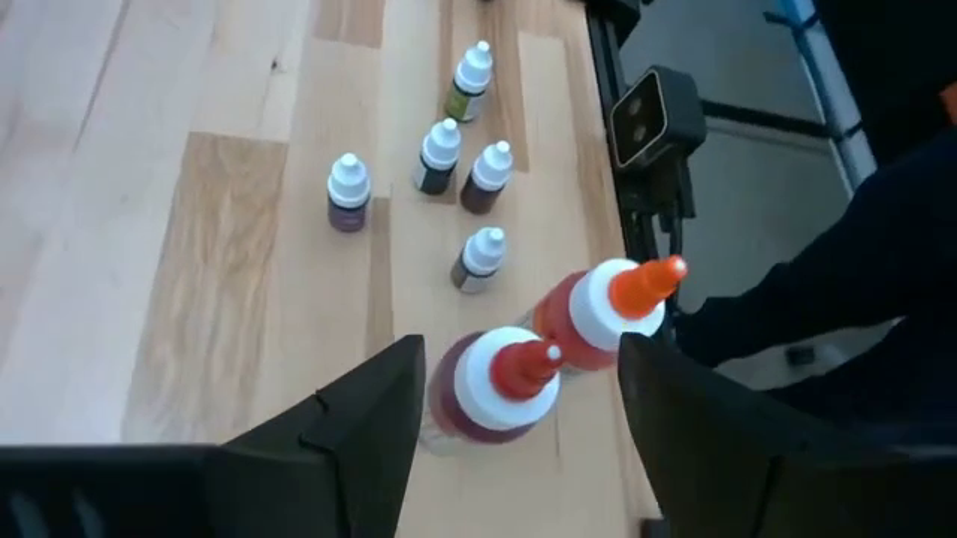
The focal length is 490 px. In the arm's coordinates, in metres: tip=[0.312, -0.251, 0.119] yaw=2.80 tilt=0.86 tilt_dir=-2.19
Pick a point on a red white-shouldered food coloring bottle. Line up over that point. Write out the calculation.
Red white-shouldered food coloring bottle: pixel (492, 392)
Where the gripper would land: (504, 374)
Error right in the image ≈ 0.000 m
Error up in the image ≈ -0.003 m
Image right, in the arm's axes = (cos(yaw), sin(yaw)) = (cos(2.80), sin(2.80)) = (-0.942, 0.335)
Image up, in the arm's axes = (-sin(yaw), cos(yaw)) = (-0.335, -0.942)
Move = error right · image right + error up · image up = 0.000 · (-0.942, 0.335) + (-0.003) · (-0.335, -0.942) = (0.001, 0.003) m
New position = tip + move = (0.312, -0.251) + (0.001, 0.003) = (0.313, -0.248) m
Length of the move = √(0.001² + 0.003²) = 0.003 m
Lined up already (within 0.02 m)? 0.003 < 0.02, so yes
